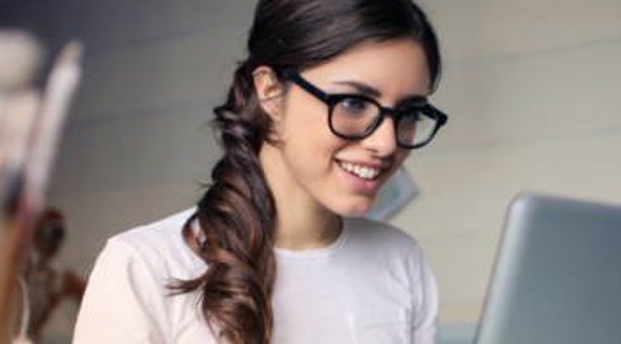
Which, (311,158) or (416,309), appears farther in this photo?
(416,309)

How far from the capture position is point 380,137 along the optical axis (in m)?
1.18

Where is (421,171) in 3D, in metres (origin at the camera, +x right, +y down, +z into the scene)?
(0.34, 0.00, 2.56)

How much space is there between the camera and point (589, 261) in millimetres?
576

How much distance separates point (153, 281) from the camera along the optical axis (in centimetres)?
115

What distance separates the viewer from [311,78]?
1.22m

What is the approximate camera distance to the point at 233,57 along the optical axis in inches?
117

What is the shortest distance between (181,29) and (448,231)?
1265 millimetres

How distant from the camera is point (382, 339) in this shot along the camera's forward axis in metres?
1.34

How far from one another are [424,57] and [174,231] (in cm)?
45

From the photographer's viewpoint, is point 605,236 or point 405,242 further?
point 405,242

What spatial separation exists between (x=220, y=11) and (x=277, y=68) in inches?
71.4

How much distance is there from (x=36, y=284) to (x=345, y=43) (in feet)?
7.15

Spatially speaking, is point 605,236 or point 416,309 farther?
point 416,309

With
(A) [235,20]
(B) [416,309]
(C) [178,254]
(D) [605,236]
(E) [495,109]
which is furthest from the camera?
(A) [235,20]

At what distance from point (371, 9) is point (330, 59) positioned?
94 millimetres

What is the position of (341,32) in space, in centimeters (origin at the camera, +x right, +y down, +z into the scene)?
(4, -20, 121)

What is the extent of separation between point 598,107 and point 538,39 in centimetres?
27

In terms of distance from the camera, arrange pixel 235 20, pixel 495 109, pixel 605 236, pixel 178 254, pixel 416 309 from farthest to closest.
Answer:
1. pixel 235 20
2. pixel 495 109
3. pixel 416 309
4. pixel 178 254
5. pixel 605 236

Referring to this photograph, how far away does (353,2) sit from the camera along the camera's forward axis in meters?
1.23

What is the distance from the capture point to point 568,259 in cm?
57

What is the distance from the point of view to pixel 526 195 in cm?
55

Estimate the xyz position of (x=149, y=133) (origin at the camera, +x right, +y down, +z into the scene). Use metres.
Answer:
(-0.58, -0.14, 3.12)
